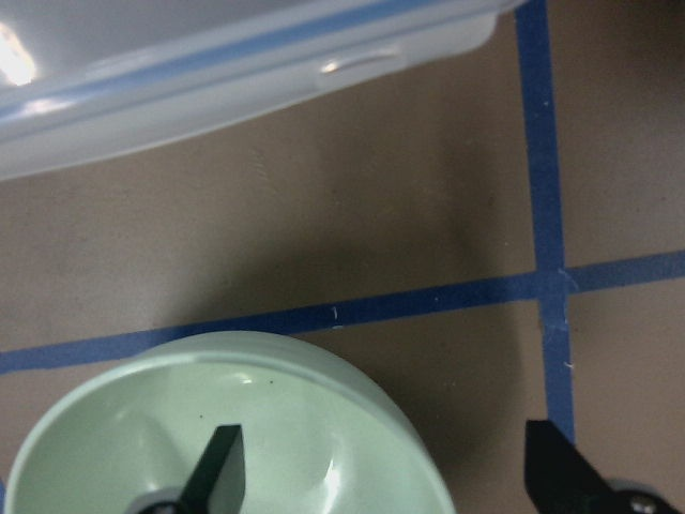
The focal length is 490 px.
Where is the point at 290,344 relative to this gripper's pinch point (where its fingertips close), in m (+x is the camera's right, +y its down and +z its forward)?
(-0.030, -0.030, 0.003)

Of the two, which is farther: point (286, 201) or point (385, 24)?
point (286, 201)

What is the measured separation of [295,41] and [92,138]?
4.8cm

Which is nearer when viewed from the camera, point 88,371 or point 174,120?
point 174,120

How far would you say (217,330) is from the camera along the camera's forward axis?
18.7 cm

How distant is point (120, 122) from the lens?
99 mm

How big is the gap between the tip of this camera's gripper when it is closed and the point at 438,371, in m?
0.040

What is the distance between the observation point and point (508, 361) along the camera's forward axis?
0.611 feet

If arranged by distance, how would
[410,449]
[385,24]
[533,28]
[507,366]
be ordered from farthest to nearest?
[507,366] > [533,28] > [410,449] > [385,24]

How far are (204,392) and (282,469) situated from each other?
0.147 ft

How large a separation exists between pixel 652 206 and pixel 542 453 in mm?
97

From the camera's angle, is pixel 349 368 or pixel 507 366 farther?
pixel 507 366

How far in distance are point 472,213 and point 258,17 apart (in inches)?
3.75

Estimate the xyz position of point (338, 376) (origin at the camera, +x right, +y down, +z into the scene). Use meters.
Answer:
(-0.003, 0.034, 0.138)

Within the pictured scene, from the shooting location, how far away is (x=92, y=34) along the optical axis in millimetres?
159

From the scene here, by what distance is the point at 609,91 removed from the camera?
16.0 cm

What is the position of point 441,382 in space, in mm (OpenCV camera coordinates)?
(35, 49, 189)

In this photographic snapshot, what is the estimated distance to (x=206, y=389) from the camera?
0.189 metres

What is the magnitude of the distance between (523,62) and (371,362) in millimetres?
117

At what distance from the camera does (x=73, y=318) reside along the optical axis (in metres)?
0.189

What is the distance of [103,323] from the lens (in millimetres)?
189

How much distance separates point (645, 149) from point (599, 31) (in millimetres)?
41

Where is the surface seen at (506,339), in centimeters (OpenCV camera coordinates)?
(5.9, 3.2, 18.4)

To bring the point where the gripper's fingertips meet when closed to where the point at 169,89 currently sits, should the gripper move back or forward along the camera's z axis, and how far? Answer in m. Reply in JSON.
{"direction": "back", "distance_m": 0.068}

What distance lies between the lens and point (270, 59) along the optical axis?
0.090 metres

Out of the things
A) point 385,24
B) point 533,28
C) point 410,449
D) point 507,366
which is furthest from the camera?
point 507,366

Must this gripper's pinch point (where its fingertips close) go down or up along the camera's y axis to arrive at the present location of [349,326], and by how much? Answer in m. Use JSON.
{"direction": "up", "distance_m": 0.033}
